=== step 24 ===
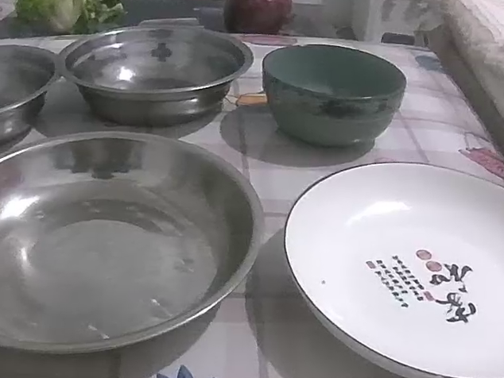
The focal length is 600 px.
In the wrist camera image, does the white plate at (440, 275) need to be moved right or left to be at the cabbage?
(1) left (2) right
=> 1
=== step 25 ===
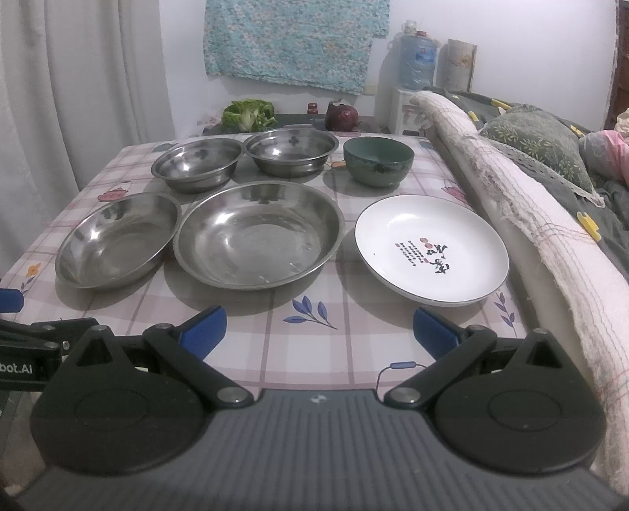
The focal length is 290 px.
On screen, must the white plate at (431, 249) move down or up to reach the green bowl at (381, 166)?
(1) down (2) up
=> 2
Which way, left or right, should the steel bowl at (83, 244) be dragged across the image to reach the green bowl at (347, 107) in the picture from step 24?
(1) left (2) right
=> 2
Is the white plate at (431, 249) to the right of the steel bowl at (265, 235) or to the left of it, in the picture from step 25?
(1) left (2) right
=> 2
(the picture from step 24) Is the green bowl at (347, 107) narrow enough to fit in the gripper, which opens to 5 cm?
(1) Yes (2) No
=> 2
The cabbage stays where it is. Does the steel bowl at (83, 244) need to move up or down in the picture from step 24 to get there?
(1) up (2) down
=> 1
